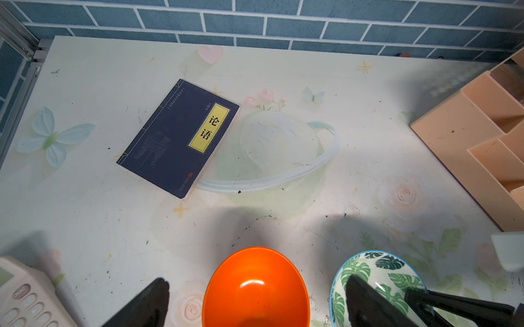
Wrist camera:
right of the claw: the dark blue book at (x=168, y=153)? Yes or no?
No
How far left or right should I steer the arm to line up with the peach file organiser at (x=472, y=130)?
Right by 32.6 centimeters
Along the approach direction, how far must the gripper still advance to reach the glossy orange bowl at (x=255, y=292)?
9.0 centimeters
Determine, in the wrist camera frame, whether the TCP must shift up or down to point straight at the glossy orange bowl.
Down
how far do the fingers have to go forward to get to the peach file organiser
21.2 centimeters
Guess how far the dark blue book is from the lens.
30.0 centimeters
Need the left-right offset of the glossy orange bowl wrt the fingertips.
Left by 0.2 centimeters
